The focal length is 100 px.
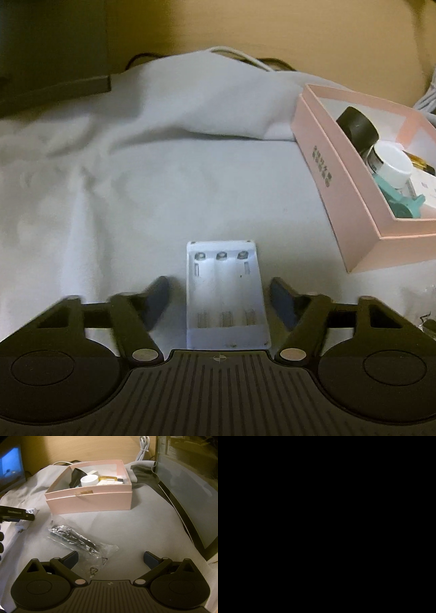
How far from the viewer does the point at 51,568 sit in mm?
75

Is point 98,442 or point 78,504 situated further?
point 98,442

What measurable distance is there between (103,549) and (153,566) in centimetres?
9.0

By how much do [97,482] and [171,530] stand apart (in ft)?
0.754

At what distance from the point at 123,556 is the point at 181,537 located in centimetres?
12.1

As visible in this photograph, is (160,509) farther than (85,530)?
Yes

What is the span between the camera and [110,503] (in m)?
0.218

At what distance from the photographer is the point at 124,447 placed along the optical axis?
0.325 m

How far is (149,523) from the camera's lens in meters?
0.199

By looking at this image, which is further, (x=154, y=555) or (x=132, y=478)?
(x=132, y=478)

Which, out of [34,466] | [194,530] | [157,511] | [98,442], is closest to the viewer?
[194,530]

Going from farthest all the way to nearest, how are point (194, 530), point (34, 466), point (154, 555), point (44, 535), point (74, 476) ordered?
point (34, 466) → point (74, 476) → point (44, 535) → point (194, 530) → point (154, 555)

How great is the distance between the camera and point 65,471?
28.8cm

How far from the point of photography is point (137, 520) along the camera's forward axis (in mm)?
209

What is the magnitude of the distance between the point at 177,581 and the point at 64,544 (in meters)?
0.186

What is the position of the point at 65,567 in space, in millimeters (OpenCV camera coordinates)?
(-35, 31, 73)

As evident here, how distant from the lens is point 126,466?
353 millimetres

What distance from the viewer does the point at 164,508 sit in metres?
0.223

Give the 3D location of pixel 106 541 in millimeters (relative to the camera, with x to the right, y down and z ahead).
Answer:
(-5, 23, 182)

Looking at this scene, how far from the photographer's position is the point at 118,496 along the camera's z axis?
20.4cm

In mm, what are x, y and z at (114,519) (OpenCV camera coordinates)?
(11, -19, 215)

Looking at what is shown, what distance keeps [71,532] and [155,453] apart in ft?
1.260

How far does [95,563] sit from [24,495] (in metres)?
0.481
